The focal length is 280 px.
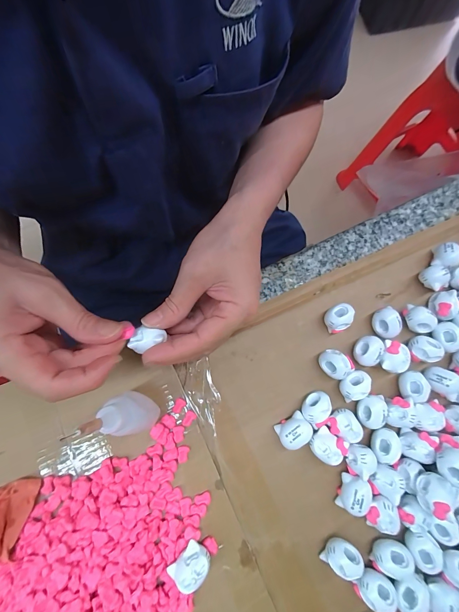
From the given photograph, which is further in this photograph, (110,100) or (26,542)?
(26,542)

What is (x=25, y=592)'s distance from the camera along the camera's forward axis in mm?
185

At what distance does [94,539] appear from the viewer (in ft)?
0.630

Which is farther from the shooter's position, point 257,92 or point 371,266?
point 371,266

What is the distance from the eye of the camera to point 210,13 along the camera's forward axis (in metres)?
0.155

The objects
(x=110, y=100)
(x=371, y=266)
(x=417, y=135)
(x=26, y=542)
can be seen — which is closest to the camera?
(x=110, y=100)

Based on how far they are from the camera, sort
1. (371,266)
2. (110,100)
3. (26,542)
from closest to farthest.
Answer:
(110,100) < (26,542) < (371,266)

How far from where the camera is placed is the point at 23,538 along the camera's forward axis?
0.197 m

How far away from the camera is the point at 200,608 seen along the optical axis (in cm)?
19.5

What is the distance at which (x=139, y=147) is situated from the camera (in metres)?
0.193

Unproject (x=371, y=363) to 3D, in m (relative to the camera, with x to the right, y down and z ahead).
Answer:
(0.118, 0.048, 0.232)

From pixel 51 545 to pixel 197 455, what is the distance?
11.0cm

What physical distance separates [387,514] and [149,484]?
17.4cm

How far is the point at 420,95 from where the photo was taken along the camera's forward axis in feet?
2.344

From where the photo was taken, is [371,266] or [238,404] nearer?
[238,404]

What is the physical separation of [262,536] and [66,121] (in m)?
0.311

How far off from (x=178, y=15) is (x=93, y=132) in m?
0.078

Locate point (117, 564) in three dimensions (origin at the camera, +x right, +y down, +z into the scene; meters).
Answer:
(-0.076, 0.176, 0.189)

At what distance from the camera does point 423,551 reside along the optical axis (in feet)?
0.647

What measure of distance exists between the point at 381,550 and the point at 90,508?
21.2 centimetres

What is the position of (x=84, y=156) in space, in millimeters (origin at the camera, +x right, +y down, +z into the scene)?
(-97, -100, 187)

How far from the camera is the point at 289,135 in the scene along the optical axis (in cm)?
27.5

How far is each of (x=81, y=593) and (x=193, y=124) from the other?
330 millimetres
